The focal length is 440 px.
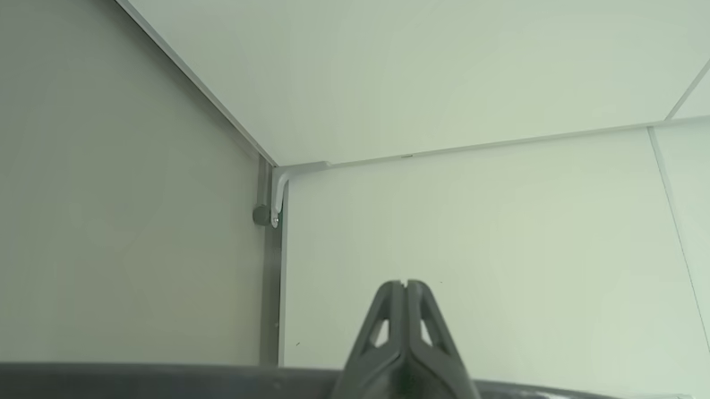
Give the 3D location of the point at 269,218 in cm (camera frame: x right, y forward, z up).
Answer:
(-22.1, 116.2, -5.3)

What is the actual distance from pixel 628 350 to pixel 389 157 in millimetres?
661

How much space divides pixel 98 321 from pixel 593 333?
90.7 centimetres

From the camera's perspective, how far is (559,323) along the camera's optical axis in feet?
2.731

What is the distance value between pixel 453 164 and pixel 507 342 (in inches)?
16.65

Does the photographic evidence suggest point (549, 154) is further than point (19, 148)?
Yes

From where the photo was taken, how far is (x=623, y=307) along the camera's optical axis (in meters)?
0.803

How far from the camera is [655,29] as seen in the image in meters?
0.664

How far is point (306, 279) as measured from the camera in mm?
1052

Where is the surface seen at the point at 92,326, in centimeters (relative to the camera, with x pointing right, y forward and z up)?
(-43.2, 74.2, -21.2)

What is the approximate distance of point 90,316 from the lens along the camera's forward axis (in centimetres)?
74.4

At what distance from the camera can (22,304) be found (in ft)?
2.082

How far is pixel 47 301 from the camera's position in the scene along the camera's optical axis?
0.674 m

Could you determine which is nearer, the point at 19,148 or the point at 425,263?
the point at 19,148

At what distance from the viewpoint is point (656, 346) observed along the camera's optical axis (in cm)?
76.0

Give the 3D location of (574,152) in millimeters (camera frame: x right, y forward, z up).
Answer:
(491, 939, 106)

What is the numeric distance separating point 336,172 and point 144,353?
22.81 inches

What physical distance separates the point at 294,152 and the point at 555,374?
0.766m

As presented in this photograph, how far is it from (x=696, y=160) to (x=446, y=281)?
0.588 metres

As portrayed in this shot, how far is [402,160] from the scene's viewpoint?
1068 mm
